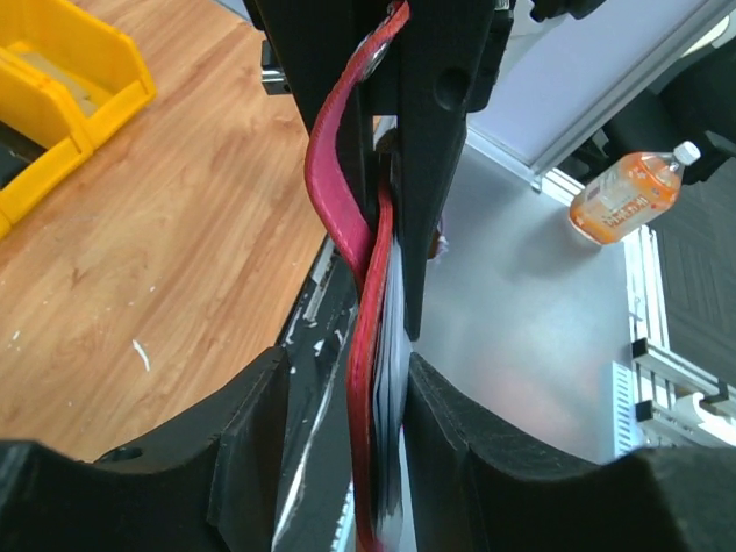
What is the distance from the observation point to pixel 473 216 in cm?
78.8

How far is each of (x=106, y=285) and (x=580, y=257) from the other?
728 mm

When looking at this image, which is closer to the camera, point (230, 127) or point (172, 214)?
point (172, 214)

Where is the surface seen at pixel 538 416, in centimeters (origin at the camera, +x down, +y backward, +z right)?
(18.0, -65.1, 21.7)

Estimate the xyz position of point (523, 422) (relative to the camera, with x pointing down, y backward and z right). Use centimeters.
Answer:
(18.3, -63.4, 19.3)

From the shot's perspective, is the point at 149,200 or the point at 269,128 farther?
the point at 269,128

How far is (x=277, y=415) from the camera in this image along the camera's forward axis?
9.4cm

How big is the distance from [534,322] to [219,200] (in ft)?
1.529

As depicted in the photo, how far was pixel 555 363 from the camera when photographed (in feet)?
2.333

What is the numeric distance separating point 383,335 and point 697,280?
304.6cm

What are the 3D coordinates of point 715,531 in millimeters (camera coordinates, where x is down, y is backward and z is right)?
(16, -32, 21)

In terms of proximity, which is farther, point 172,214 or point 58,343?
point 172,214

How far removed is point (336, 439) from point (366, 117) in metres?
0.438

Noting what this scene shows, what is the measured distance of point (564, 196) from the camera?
0.929m

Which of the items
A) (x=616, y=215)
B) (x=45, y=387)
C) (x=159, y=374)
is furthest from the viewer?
(x=616, y=215)

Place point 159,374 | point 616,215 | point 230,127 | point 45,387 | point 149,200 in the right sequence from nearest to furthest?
point 45,387
point 159,374
point 149,200
point 230,127
point 616,215

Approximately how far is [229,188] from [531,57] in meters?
0.515

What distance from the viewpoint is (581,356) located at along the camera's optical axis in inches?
29.29

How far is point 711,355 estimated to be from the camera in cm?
238.0

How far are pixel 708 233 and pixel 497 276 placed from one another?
2.857m

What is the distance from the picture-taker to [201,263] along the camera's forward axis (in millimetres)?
538

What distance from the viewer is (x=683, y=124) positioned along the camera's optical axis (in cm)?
226.8

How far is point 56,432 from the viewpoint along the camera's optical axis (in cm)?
40.1
